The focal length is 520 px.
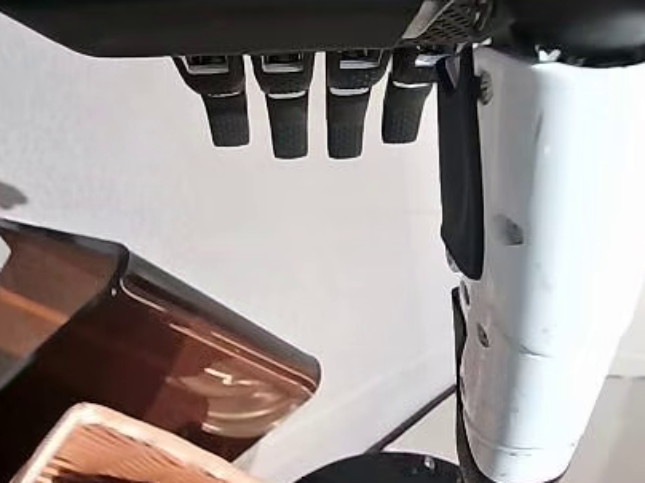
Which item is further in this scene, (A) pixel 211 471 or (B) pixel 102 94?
(B) pixel 102 94

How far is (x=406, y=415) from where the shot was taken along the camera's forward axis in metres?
1.186

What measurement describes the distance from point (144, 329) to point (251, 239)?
52.6cm

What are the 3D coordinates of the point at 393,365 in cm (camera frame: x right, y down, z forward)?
(15.8, 27.3, 118.3)

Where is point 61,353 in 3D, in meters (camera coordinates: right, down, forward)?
(-0.184, 0.078, 0.372)

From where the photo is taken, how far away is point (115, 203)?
2.380 ft

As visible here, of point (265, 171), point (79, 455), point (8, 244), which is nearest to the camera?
point (79, 455)

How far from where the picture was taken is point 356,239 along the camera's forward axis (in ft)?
3.788

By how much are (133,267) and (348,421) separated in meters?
0.753

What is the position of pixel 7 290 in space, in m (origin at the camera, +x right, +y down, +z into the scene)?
(-0.365, 0.056, 0.601)

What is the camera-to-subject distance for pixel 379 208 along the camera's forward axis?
4.108ft

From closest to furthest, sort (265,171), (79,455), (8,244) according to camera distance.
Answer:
(79,455) → (8,244) → (265,171)

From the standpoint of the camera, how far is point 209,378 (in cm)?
45.3

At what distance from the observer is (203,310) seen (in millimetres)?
422

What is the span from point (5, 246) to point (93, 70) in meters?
0.284

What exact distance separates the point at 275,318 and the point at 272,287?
5.3 centimetres

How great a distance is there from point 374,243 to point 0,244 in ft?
2.558

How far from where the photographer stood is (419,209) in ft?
4.618

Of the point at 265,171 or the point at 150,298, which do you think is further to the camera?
the point at 265,171

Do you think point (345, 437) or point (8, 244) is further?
point (345, 437)

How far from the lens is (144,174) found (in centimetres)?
76.9

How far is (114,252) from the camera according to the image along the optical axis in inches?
14.90

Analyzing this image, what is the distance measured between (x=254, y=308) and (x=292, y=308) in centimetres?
9.6
